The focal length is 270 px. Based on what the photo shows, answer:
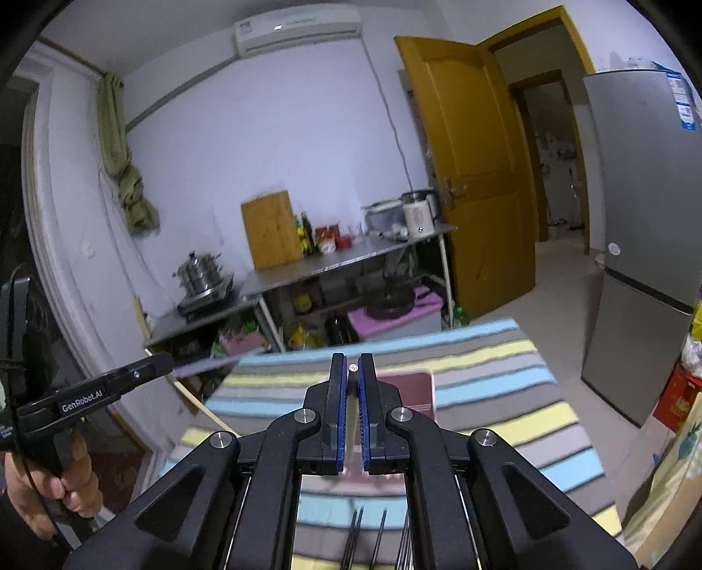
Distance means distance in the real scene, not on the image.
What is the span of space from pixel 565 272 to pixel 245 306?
2.617 metres

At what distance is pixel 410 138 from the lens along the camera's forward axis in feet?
5.286

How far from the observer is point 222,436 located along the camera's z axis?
66 millimetres

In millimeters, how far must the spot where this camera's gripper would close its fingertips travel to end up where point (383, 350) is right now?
510

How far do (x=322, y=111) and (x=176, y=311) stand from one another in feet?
5.180

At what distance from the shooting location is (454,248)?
154.7 cm

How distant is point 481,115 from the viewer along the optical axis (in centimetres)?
130.4

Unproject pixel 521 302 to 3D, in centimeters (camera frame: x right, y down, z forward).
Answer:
(131.7, 6.4, 177.2)

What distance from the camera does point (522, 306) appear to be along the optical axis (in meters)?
1.724

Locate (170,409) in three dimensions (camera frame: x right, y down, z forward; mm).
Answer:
(-1031, 666, 1205)

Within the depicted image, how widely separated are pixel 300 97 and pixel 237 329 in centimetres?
147.4

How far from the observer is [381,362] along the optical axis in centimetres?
57.9

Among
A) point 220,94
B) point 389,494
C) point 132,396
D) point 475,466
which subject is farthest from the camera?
point 220,94

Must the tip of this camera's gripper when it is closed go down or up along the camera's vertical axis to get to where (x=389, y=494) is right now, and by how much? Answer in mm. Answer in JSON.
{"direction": "down", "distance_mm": 235}

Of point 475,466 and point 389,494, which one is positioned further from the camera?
point 389,494

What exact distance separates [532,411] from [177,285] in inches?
75.25

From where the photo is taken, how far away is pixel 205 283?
131.0cm

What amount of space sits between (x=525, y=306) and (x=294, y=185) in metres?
1.833

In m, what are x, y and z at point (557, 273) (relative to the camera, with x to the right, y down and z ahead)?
(1.940, -0.195, 1.958)

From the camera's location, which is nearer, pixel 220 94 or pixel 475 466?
pixel 475 466

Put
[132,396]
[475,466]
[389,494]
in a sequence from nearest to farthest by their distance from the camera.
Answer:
[475,466], [389,494], [132,396]

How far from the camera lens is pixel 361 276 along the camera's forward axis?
5.715 ft

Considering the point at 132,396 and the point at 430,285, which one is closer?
the point at 132,396

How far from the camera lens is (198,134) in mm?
1308

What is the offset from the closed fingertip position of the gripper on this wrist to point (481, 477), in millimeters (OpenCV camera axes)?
(34, 12, -77)

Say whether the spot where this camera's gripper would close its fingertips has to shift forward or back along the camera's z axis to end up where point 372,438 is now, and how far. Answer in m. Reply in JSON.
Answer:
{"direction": "back", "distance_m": 0.058}

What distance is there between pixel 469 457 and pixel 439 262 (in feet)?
5.391
